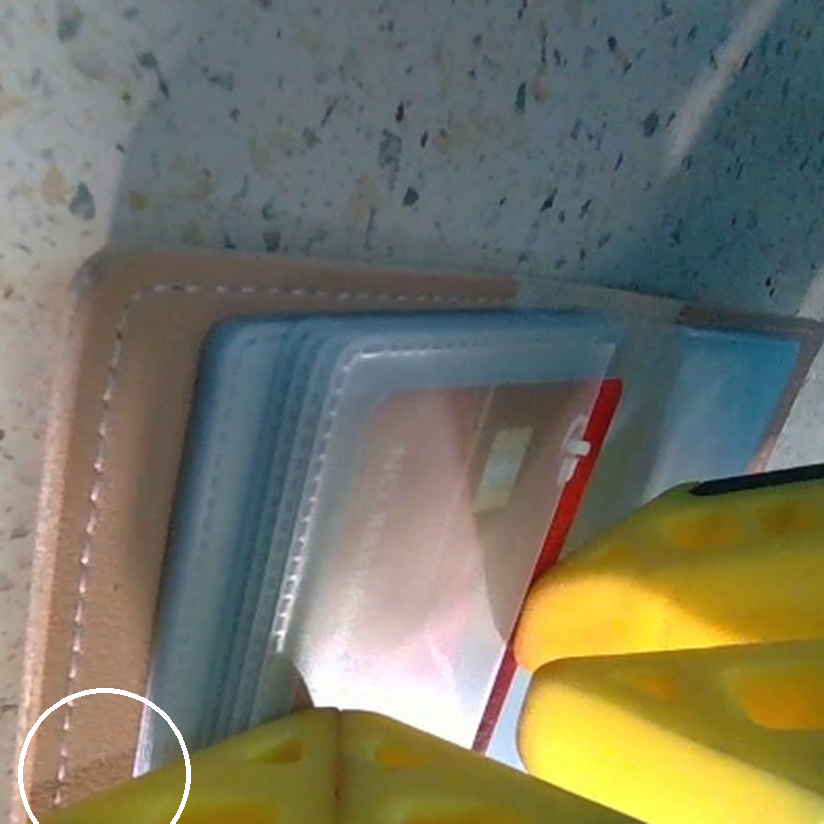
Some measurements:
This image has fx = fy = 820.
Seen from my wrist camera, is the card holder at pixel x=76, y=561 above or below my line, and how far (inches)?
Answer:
up by 1.2 inches
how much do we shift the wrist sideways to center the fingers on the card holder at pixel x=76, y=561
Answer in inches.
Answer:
left by 0.9 inches
